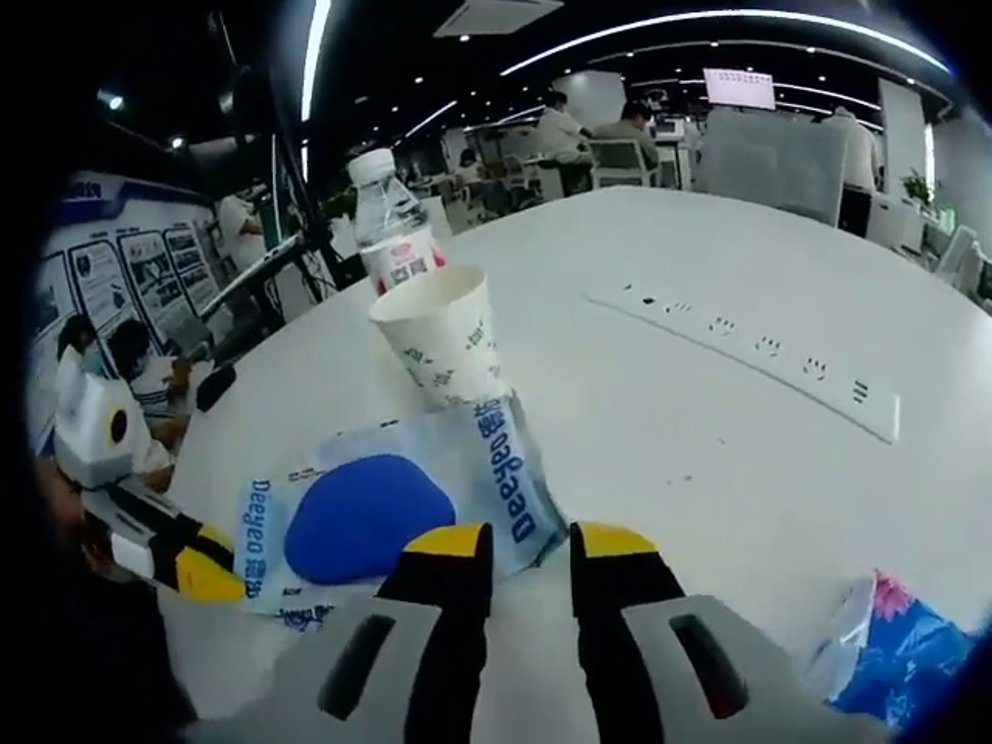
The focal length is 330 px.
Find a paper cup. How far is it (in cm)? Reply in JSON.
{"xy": [436, 318], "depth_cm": 16.6}
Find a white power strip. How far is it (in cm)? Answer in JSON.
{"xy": [786, 360], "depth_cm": 19.0}
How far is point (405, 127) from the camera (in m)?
4.052
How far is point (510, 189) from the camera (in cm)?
400.4
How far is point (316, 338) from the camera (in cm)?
40.5
